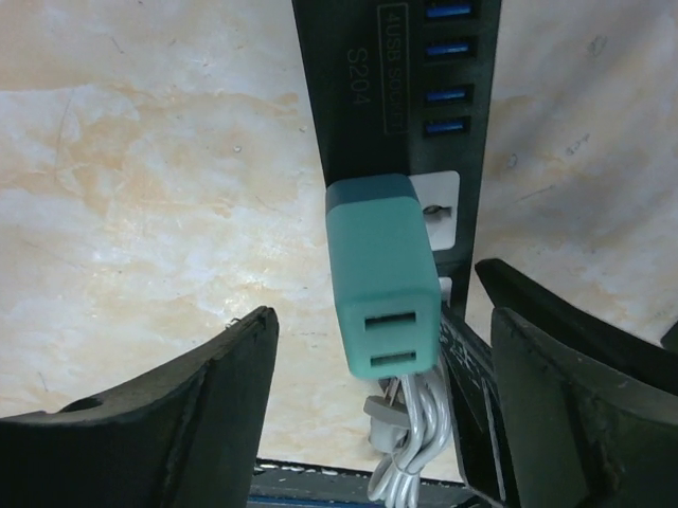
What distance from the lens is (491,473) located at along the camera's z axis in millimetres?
174

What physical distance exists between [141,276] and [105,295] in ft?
0.072

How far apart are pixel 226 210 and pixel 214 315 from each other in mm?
67

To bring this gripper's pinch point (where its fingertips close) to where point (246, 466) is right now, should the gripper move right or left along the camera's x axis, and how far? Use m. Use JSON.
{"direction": "left", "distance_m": 0.037}

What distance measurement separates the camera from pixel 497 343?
131 millimetres

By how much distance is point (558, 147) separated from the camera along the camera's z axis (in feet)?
0.552

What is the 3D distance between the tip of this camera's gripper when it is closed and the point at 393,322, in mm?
33

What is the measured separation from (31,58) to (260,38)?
65 mm

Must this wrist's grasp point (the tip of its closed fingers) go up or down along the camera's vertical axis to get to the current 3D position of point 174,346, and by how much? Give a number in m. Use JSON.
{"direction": "down", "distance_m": 0.028}

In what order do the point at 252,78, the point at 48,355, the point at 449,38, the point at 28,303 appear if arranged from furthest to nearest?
the point at 48,355 > the point at 28,303 > the point at 252,78 > the point at 449,38

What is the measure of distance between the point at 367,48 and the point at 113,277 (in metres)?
0.151

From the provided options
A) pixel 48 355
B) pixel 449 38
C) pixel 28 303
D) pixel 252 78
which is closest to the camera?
pixel 449 38

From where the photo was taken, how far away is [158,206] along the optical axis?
0.586 feet

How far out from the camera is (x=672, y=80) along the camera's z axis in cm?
15.0

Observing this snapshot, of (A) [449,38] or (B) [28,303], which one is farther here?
(B) [28,303]

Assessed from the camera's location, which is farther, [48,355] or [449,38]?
[48,355]

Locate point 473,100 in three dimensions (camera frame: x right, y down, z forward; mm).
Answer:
(37, -42, 122)

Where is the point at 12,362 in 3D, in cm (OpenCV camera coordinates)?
(-16.2, 5.4, 24.3)

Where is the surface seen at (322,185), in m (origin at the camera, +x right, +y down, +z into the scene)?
(-0.006, -0.026, 0.175)

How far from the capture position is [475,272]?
215mm

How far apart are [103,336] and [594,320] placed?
8.73 inches

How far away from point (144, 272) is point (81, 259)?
2.4 centimetres

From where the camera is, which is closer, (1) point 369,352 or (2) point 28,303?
(1) point 369,352

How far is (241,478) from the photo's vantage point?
111 millimetres

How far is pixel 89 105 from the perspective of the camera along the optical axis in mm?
149

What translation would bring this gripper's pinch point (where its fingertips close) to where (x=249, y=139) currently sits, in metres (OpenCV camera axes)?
(-0.044, -0.059, 0.011)

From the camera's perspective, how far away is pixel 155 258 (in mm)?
197
